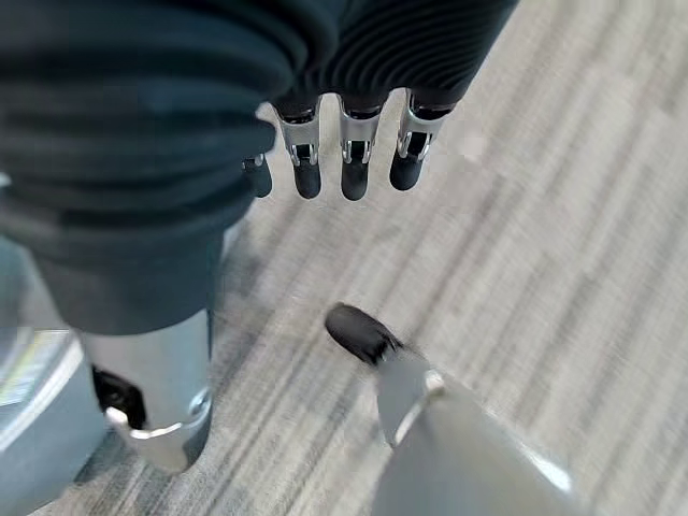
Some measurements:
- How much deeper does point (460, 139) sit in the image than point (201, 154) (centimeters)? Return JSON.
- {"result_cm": 52.6}
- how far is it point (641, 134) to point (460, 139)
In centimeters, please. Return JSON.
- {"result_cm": 29.4}
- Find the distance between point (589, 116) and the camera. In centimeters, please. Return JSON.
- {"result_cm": 56.7}
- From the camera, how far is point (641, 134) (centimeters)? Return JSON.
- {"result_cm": 55.7}
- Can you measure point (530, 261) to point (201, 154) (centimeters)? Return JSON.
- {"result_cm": 60.3}
